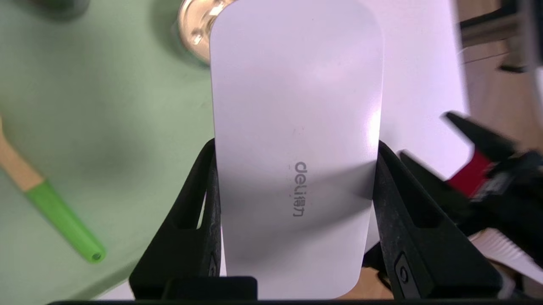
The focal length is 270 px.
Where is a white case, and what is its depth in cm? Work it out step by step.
Pixel: (295, 127)
Edge pixels: (215, 149), (377, 149)
Apparent size = 377 − 215 = 162 px
True size ≈ 5.9 cm
Depth = focal length × true size ÷ apparent size = 270 × 5.9 ÷ 162 = 9.8 cm
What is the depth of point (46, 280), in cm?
21.3
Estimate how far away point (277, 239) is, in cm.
10.9
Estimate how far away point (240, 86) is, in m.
0.092
